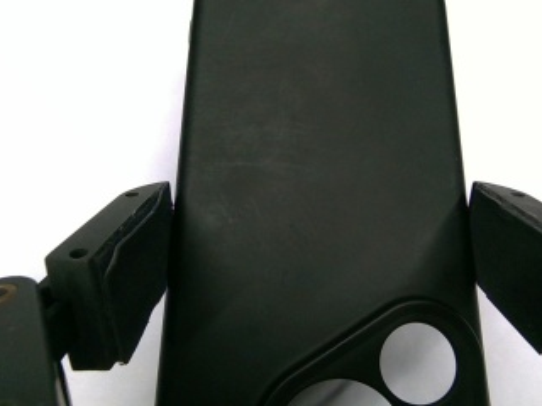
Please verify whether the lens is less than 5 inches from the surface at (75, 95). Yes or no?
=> No.
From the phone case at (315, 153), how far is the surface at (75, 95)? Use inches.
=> 5 inches.
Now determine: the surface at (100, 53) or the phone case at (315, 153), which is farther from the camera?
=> The surface at (100, 53).
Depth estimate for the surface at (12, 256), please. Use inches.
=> 6 inches.
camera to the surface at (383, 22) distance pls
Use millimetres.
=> 98 millimetres.
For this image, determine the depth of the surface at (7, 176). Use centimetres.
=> 16 centimetres.
